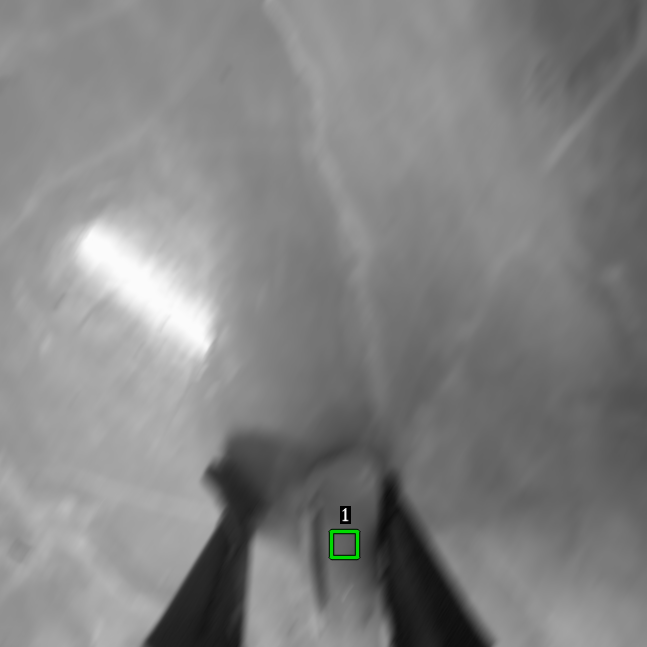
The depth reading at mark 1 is 9 cm.
